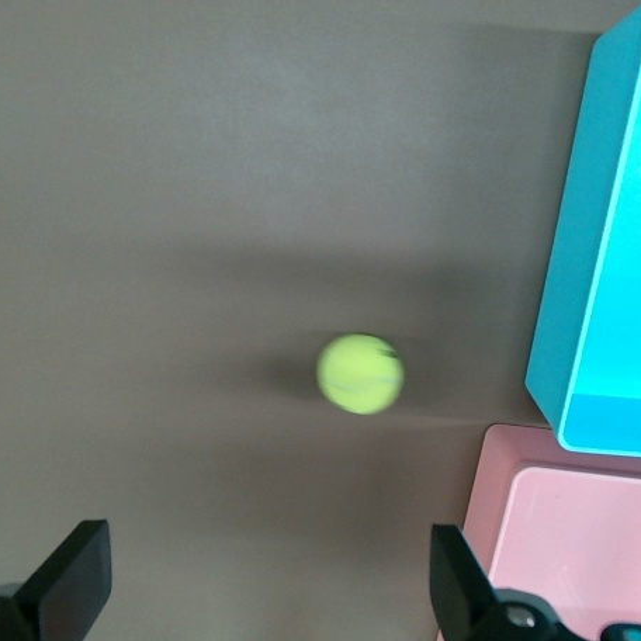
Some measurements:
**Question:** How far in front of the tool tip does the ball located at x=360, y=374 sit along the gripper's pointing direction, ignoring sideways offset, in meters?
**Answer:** Around 0.286 meters.

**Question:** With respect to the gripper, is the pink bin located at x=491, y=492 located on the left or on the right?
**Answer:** Right.

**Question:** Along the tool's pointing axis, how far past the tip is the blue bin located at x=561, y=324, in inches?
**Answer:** Around 10.7 inches.

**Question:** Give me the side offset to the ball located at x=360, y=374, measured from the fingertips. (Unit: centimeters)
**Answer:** Right 5.4 centimeters.

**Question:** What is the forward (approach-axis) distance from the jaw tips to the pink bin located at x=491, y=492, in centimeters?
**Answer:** Around 30.3 centimeters.

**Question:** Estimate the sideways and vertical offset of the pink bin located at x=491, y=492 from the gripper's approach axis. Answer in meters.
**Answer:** Right 0.173 meters and down 0.112 meters.

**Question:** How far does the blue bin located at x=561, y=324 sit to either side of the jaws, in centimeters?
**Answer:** Right 21.3 centimeters.

